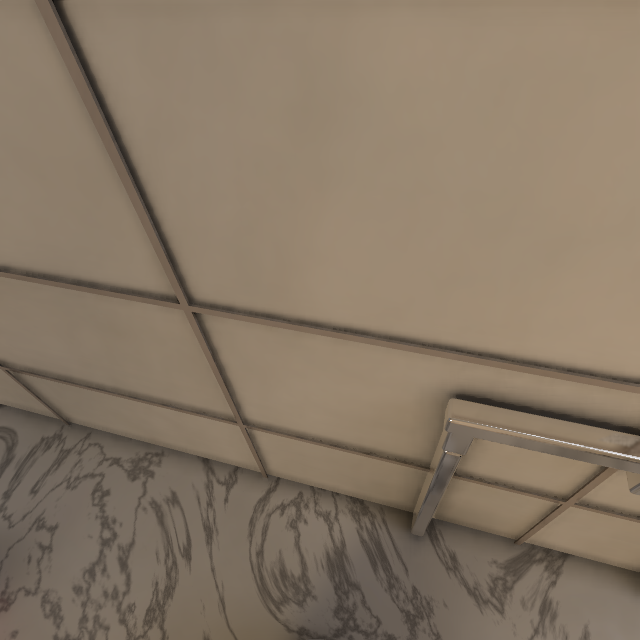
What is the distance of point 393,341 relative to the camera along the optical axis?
43.0 cm

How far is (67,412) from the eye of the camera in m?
0.967

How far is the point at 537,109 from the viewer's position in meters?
0.241

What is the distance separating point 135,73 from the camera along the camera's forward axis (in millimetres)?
290

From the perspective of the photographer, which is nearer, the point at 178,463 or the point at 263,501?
the point at 263,501

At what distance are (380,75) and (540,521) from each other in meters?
0.711

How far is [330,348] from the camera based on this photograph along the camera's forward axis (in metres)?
0.482

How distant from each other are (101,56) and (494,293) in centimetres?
33.4

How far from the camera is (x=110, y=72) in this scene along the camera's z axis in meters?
0.295

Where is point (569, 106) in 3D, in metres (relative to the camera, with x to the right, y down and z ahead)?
(0.137, -0.117, 0.236)

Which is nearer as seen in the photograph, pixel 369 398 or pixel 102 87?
pixel 102 87

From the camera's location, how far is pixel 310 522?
2.782 feet

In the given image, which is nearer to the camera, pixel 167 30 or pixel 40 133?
pixel 167 30

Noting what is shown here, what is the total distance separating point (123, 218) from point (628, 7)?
392 mm

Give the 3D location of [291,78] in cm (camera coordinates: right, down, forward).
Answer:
(-1.8, -14.8, 26.5)

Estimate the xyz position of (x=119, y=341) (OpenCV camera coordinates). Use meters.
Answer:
(-0.286, 0.031, 0.614)

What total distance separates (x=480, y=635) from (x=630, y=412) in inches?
20.76

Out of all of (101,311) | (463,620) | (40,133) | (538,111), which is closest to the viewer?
(538,111)

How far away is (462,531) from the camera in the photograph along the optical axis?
0.820m

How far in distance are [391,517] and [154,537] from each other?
46.8cm

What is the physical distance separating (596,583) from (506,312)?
0.689 m

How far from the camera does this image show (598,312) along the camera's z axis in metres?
0.340

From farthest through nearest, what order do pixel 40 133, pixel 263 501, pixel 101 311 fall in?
pixel 263 501, pixel 101 311, pixel 40 133
